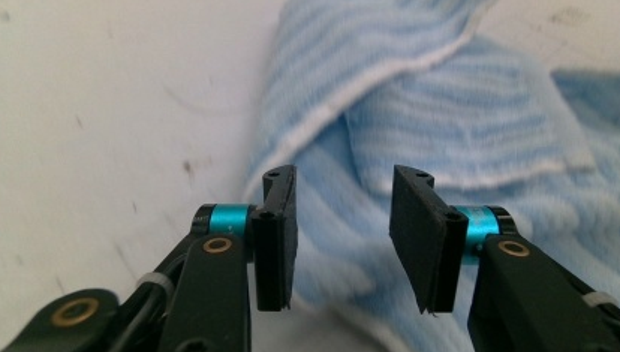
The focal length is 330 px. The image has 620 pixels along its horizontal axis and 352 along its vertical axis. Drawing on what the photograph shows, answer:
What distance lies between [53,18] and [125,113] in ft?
0.312

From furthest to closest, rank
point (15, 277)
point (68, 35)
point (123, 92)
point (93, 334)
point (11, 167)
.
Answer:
1. point (68, 35)
2. point (123, 92)
3. point (11, 167)
4. point (15, 277)
5. point (93, 334)

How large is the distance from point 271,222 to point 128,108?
0.419 ft

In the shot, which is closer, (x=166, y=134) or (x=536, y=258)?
(x=536, y=258)

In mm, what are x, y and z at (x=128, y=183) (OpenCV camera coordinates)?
(-77, 3, 137)

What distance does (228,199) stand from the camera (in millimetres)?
138

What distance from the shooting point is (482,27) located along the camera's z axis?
25.6 centimetres

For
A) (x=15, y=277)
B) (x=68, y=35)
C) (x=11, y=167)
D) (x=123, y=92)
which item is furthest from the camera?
(x=68, y=35)

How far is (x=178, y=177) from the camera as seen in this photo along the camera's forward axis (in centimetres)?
14.2

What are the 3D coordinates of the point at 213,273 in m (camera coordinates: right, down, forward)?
(-0.018, 0.018, 0.061)

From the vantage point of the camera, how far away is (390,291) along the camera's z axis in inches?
4.15

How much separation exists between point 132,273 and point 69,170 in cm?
5.7

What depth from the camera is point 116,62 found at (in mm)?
179

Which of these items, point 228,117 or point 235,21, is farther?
point 235,21

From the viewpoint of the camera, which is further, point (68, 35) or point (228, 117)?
point (68, 35)

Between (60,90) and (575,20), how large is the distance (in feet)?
1.306

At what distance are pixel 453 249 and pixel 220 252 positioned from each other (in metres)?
0.051

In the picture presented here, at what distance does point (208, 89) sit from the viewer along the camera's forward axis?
17.6cm

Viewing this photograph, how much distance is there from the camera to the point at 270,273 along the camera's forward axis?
75 millimetres

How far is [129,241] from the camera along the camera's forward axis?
12.3cm

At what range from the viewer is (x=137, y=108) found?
0.162 m

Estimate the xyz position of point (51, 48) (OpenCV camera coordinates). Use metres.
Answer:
(-0.142, -0.070, 0.179)

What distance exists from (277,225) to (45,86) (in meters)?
0.164
